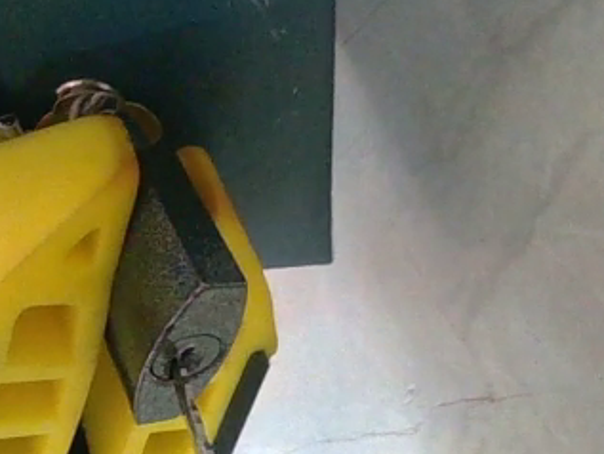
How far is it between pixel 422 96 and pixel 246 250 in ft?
0.333

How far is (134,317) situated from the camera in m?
0.108

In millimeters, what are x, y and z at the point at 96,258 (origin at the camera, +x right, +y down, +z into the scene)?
(-30, 5, 108)

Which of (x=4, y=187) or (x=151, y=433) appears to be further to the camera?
(x=151, y=433)

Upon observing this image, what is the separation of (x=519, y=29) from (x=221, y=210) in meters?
0.089

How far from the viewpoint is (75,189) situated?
10.4 cm

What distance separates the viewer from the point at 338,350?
0.256 metres

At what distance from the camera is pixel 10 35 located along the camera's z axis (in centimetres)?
11.0

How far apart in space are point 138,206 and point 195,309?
0.018m

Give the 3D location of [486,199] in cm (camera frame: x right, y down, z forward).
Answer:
(4.3, -0.6, 18.1)

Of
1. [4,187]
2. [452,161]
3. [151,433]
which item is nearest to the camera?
[4,187]

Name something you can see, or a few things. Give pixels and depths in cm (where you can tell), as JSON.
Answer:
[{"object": "tiny silvery key", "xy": [202, 433]}, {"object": "small dark padlock", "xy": [178, 311], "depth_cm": 10.0}]

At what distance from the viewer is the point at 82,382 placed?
11.6 centimetres

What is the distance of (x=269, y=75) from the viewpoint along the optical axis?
0.417 ft

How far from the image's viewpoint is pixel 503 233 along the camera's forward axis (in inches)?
6.94

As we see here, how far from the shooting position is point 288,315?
291 mm

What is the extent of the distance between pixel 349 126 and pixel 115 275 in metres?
0.139

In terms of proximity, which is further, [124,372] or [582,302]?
[582,302]
